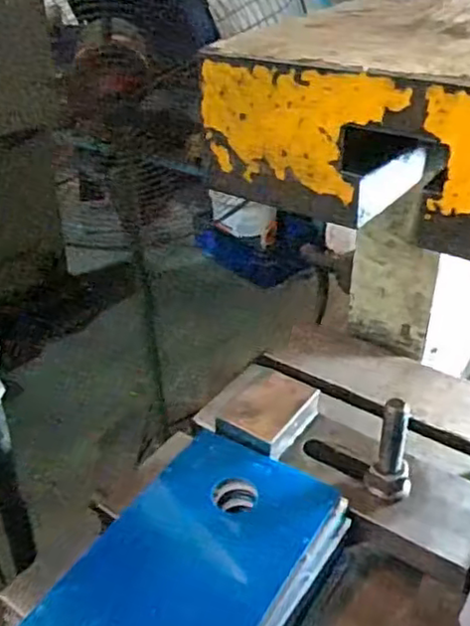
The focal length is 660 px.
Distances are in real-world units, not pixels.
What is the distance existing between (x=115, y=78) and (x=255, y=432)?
87.8cm

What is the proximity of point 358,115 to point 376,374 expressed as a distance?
1.998 feet

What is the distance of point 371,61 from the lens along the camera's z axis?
9.17 inches

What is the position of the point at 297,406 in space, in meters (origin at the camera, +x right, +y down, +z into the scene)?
(0.060, 0.089, 0.653)

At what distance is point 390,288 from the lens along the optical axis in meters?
0.84

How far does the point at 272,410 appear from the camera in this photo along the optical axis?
640 mm

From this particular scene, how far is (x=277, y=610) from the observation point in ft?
1.66

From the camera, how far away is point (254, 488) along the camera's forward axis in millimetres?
596

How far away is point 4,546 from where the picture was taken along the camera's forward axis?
2.444 ft

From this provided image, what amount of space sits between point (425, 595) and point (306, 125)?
458mm

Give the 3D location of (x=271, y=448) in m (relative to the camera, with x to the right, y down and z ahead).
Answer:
(0.033, 0.121, 0.611)

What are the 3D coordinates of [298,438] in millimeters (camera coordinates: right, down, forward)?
(61, 119, 649)

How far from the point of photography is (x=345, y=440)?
2.187 feet

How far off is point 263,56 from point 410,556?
1.618 feet

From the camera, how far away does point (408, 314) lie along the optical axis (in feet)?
2.77

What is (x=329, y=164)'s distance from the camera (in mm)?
255
